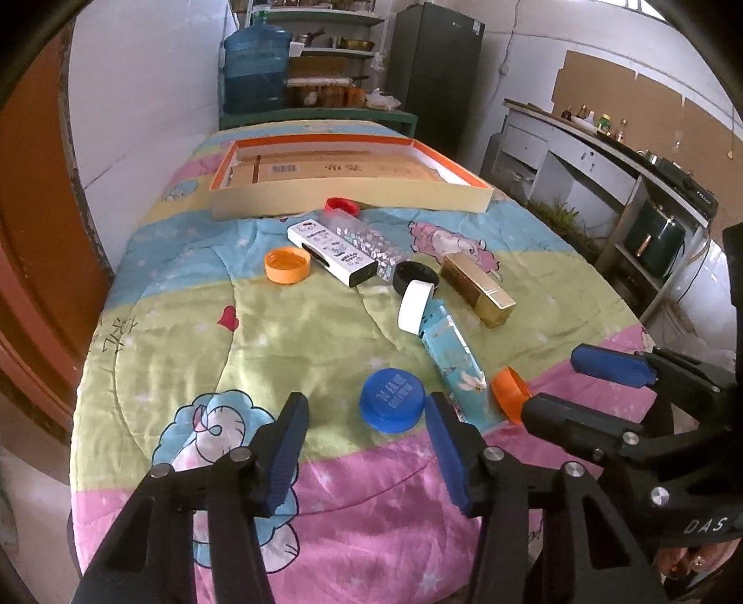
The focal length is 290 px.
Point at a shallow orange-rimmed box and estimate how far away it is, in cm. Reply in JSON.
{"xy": [458, 189], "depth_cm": 26.8}
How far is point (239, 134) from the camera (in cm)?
52.7
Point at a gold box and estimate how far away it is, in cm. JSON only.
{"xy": [473, 284], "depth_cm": 17.7}
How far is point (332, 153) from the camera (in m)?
0.387
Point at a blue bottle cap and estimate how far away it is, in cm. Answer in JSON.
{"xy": [393, 397], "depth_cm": 11.9}
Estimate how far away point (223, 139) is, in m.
0.494
